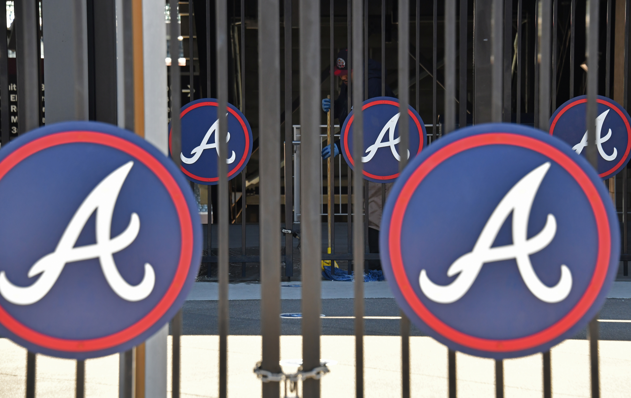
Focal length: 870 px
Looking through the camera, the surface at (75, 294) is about 2.24 m away.
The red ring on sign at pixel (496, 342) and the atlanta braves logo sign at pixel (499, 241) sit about 0.26 m from each other.
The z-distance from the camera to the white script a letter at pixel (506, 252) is 2.21 m.
